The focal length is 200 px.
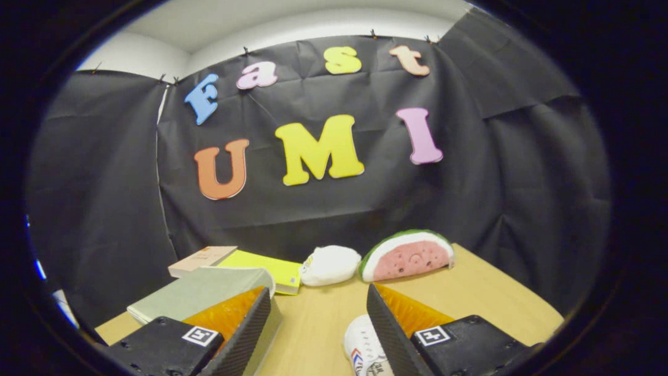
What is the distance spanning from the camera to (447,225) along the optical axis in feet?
2.57

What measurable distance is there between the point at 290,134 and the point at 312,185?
10.53 inches

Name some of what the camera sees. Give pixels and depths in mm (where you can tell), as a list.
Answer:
- yellow-green book [269,265]
- white plush [330,266]: 482 mm
- small white shoe [366,360]
- tan book [202,259]
- wooden table [493,292]
- watermelon-slice plush [407,256]: 468 mm

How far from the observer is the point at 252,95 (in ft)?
2.58

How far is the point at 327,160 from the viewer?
78.8cm

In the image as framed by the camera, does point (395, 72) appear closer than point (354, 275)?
No

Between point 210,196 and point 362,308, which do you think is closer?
point 362,308

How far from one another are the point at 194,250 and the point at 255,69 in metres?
1.12

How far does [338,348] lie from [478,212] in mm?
918

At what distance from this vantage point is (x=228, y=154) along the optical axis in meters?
0.80

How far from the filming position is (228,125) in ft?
2.61

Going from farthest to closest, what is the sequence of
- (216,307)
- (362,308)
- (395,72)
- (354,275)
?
(395,72) > (354,275) > (362,308) > (216,307)

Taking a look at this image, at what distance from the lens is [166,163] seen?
772mm

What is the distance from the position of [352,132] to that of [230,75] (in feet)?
2.52

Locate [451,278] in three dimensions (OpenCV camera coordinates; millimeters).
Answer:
(309, 252, 389)

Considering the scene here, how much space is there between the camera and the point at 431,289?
0.36 meters

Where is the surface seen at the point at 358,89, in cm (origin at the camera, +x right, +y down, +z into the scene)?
(11.8, -51.2, 78.2)

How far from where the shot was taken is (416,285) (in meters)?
0.39
